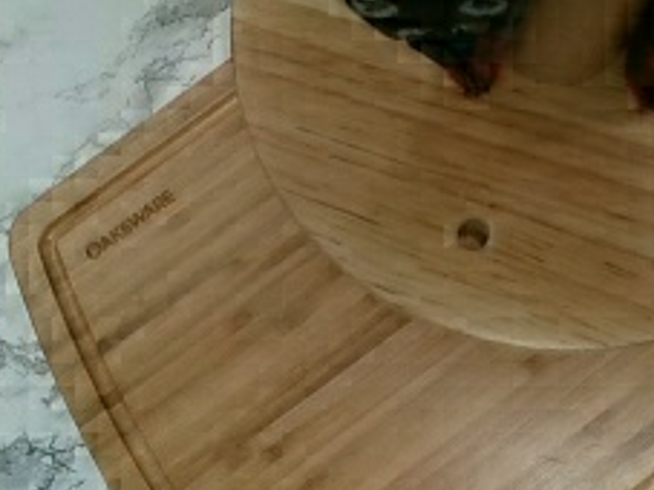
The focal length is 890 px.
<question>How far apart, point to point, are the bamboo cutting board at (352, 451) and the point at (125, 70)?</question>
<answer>23.2 cm</answer>
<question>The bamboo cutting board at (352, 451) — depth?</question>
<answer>38.6 cm</answer>
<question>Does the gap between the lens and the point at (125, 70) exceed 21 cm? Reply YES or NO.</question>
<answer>YES</answer>
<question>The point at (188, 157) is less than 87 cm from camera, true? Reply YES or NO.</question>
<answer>YES</answer>
